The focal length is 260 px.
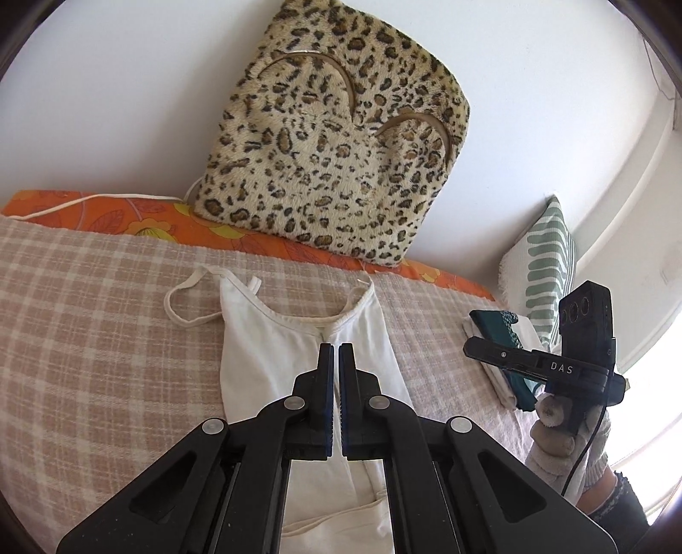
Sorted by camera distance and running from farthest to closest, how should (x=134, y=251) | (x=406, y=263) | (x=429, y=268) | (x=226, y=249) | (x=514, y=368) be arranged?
(x=429, y=268) → (x=406, y=263) → (x=226, y=249) → (x=134, y=251) → (x=514, y=368)

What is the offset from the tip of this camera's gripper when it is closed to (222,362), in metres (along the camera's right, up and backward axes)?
(-0.093, -0.030, -0.064)

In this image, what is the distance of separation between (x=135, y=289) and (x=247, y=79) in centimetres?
26.6

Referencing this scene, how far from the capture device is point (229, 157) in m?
0.278

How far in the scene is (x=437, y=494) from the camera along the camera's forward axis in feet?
0.130

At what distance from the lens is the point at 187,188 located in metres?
0.327

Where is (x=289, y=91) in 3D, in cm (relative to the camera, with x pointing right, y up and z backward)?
(-5.7, 23.6, -25.8)

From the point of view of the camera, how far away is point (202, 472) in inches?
1.82

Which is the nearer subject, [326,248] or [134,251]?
[134,251]

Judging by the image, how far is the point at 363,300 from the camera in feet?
1.058

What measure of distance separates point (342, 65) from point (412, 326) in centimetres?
38.2

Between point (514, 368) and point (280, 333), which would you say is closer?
point (514, 368)

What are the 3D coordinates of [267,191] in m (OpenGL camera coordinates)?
(-0.088, 0.118, -0.318)

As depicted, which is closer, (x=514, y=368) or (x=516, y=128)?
(x=514, y=368)

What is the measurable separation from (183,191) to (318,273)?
240 millimetres

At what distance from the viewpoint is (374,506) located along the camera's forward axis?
16.3cm

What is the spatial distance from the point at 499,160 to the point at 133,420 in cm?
74.3

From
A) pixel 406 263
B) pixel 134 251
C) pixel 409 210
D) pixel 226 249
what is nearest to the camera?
pixel 134 251

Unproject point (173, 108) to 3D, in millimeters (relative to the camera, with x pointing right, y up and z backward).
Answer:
(-223, 239, -247)

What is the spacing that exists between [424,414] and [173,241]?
355mm

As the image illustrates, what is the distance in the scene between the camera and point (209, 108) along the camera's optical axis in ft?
0.873

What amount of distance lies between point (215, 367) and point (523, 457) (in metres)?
0.503

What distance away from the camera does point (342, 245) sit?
394 mm

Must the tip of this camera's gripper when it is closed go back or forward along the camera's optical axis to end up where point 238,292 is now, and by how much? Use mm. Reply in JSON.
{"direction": "forward", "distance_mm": 101}

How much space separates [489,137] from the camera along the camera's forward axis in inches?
16.65

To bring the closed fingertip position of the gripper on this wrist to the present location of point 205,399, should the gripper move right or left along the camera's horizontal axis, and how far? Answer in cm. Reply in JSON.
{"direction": "left", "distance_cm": 10.3}

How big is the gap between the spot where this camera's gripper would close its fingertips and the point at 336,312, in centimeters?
18.7
